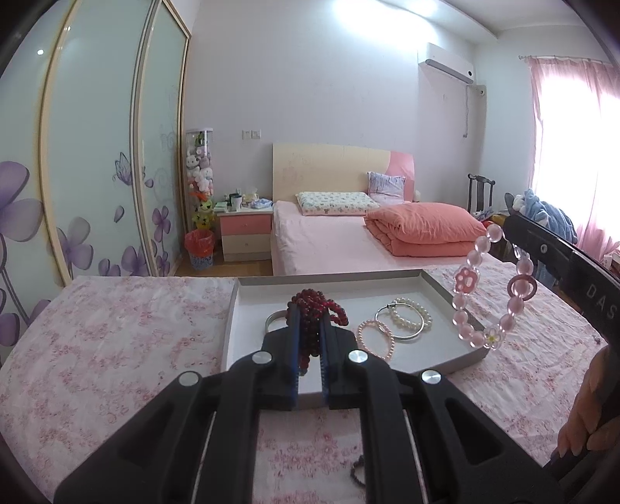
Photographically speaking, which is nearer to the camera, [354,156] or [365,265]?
[365,265]

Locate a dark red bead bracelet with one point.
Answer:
(310, 310)

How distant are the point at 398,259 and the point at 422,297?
2.958 ft

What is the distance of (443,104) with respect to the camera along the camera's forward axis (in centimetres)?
208.1

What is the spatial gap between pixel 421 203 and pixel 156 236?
184.0 cm

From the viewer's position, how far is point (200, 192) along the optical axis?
1874 mm

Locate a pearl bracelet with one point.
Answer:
[415,316]

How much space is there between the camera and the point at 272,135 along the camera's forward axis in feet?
6.497

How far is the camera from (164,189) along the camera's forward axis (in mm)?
1587

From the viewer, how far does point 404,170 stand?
2.263m

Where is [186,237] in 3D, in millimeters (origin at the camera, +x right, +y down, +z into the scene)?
(-1022, -135, 1804)

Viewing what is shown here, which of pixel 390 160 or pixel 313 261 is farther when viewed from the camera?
pixel 390 160

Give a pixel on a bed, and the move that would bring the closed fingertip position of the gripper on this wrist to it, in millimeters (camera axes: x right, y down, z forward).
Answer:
[349,240], offset (243, -109, 1293)

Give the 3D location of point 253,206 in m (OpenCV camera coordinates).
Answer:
(-0.471, -0.396, 1.969)

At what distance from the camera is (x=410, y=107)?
2061 millimetres

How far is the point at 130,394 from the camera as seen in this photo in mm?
169

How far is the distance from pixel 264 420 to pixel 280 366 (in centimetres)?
15.9

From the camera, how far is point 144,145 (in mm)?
1164

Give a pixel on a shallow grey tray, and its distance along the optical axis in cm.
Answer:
(446, 365), 20.5 cm

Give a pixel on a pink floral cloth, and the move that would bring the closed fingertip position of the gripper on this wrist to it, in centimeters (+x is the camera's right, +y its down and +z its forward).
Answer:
(116, 349), offset (-25.4, 9.2, 8.8)

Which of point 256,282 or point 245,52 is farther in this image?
point 245,52

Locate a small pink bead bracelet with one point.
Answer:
(374, 339)

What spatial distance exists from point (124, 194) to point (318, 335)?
1457 mm
